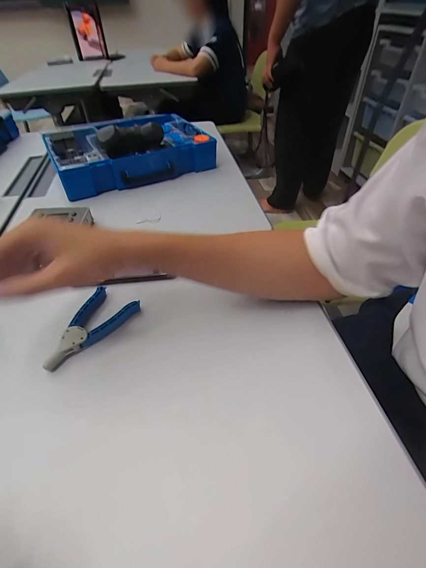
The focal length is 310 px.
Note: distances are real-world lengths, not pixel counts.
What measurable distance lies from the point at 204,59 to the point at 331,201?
1075 millimetres

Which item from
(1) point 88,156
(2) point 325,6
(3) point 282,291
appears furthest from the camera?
(2) point 325,6

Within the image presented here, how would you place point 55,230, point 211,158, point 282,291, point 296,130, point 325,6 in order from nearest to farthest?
point 55,230
point 282,291
point 211,158
point 325,6
point 296,130

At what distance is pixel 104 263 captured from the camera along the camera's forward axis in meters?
0.33

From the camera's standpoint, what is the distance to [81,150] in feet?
2.61

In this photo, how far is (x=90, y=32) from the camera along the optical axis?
1828 millimetres

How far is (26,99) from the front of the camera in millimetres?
1420

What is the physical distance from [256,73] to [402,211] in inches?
74.39

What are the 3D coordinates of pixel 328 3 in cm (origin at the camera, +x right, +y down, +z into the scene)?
(41.2, -99.9, 109.5)

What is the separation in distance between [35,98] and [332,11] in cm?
130.0

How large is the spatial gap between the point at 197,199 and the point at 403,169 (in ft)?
1.72

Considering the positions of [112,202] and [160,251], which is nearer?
[160,251]

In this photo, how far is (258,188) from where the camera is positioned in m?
1.81

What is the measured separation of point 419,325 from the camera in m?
0.33

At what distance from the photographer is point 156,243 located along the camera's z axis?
358 mm

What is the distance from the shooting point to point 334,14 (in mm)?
1110

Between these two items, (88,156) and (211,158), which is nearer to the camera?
(88,156)

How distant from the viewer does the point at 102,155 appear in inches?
26.75

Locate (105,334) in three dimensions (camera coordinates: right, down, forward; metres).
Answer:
(-0.136, 0.064, 0.389)

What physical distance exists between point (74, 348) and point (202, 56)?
1591 mm

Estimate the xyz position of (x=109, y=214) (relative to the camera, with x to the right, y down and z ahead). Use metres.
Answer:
(-0.228, -0.152, 0.678)

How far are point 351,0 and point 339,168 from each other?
35.82 inches

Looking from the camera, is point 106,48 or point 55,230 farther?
point 106,48
